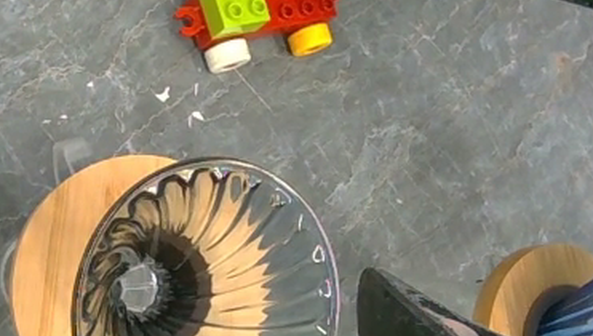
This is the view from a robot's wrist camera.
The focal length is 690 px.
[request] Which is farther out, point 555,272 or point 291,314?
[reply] Point 555,272 is more distant.
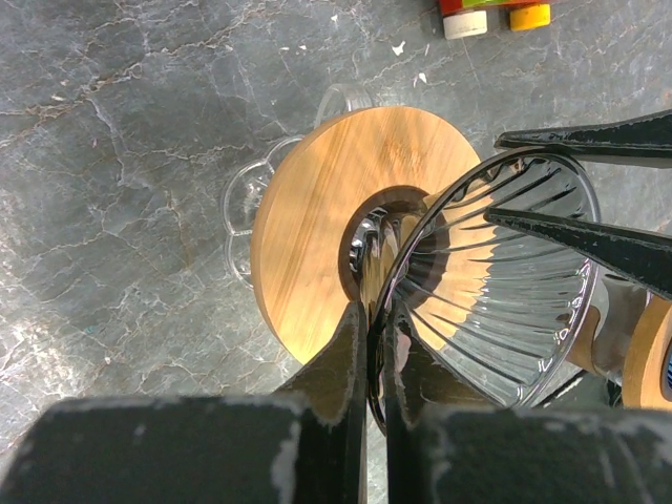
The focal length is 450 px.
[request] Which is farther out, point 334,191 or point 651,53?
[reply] Point 651,53 is more distant.
